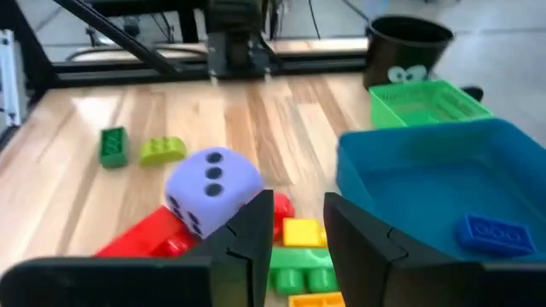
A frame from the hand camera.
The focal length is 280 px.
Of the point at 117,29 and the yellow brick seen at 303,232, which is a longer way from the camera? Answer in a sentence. The farther one is the point at 117,29.
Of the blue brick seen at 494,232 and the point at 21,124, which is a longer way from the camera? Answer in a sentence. The farther one is the point at 21,124.
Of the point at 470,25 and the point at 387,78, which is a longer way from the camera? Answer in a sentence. The farther one is the point at 470,25.
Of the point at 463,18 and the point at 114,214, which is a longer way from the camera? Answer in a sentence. The farther one is the point at 463,18.
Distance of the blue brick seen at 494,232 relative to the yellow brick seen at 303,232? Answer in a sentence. It's about 21.6cm.
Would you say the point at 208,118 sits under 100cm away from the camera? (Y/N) Y
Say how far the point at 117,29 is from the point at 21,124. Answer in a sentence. It comes to 21.6cm.
